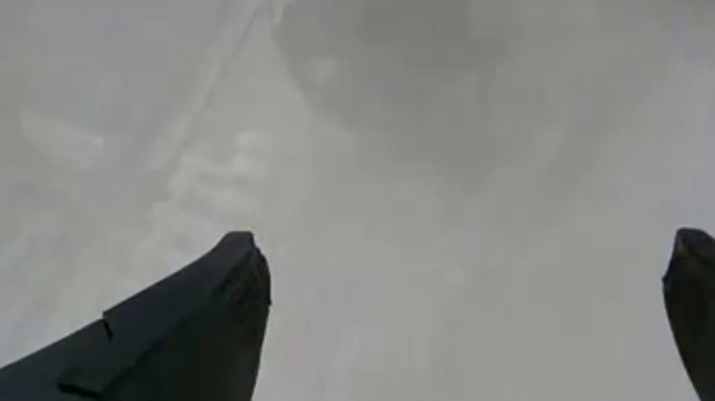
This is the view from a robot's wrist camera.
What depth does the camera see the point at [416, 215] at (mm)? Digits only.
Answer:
273
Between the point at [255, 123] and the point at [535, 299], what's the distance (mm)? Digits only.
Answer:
136
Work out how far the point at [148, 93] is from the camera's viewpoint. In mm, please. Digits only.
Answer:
284
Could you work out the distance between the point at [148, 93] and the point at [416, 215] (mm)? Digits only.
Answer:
125
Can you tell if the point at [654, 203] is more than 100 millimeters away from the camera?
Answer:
Yes.
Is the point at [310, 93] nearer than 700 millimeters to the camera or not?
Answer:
Yes.
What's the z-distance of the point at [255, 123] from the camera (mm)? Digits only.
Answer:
283
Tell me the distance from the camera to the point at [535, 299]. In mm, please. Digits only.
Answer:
261
